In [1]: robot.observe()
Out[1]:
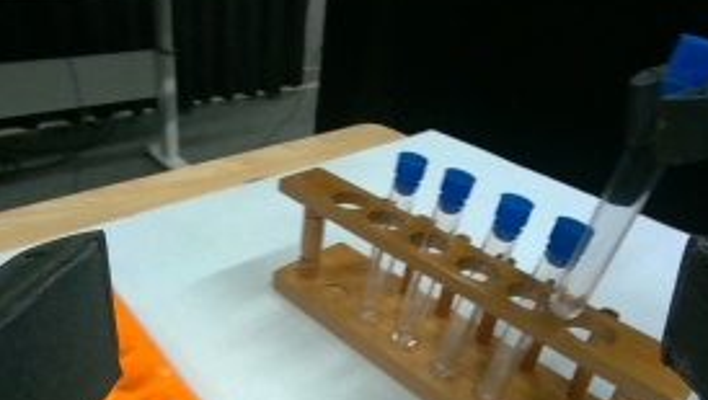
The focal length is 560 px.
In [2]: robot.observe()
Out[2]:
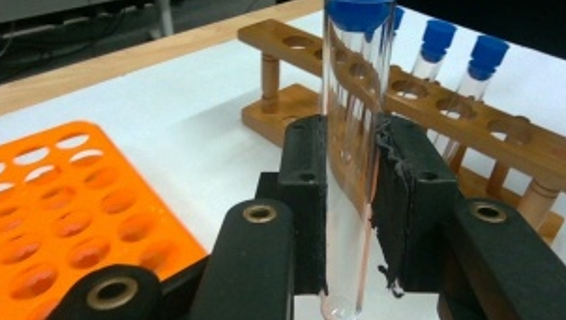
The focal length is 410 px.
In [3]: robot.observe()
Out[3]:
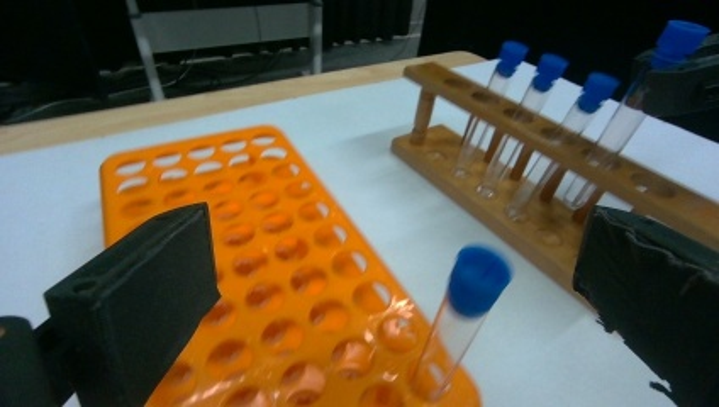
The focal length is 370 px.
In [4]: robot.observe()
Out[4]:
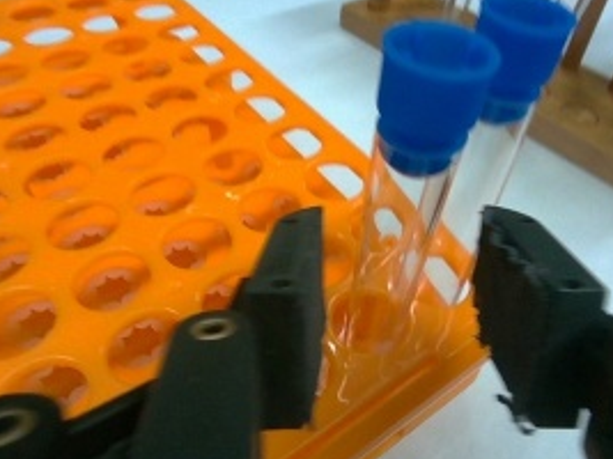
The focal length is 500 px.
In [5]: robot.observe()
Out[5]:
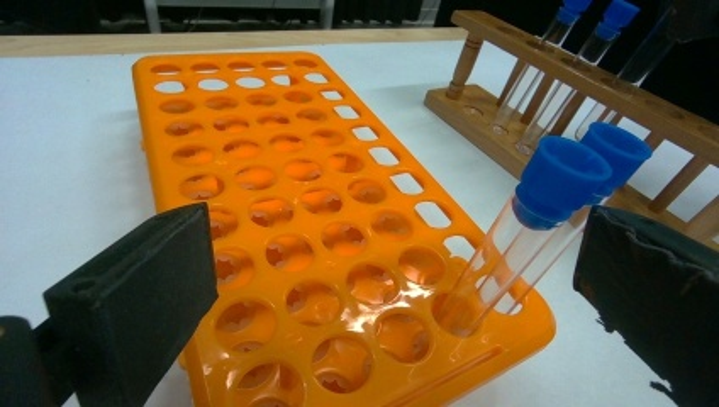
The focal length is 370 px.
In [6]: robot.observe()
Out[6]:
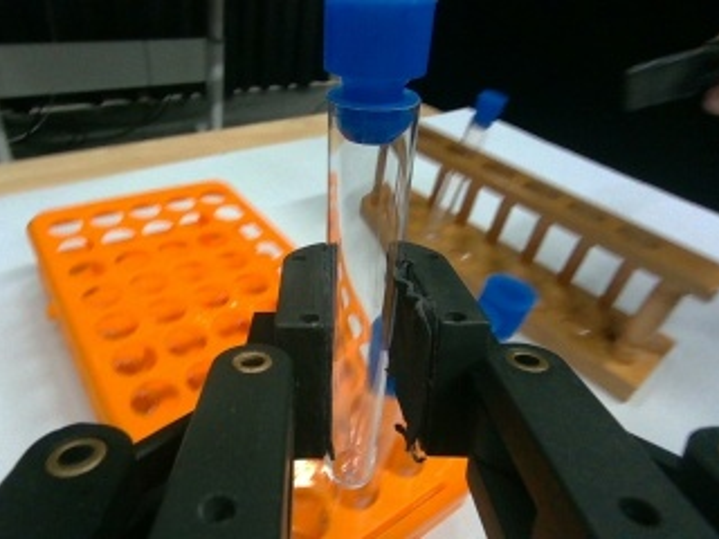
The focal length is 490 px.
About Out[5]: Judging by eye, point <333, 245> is 0.15 meters from the camera.
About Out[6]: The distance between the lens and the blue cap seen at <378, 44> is 0.06 meters.
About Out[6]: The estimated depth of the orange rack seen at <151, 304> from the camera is 0.22 meters.
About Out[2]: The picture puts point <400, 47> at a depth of 0.48 meters.
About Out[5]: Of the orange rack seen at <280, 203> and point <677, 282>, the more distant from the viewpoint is the orange rack seen at <280, 203>.
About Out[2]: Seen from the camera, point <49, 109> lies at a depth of 0.37 meters.
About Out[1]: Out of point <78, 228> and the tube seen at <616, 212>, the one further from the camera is point <78, 228>.
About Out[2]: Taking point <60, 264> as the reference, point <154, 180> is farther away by 0.11 meters.
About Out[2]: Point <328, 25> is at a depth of 0.07 meters.
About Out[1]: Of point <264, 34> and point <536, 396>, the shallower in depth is point <536, 396>.
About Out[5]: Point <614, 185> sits 0.10 meters from the camera.
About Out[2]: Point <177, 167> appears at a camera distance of 0.31 meters.
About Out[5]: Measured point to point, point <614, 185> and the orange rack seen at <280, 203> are 0.12 meters apart.
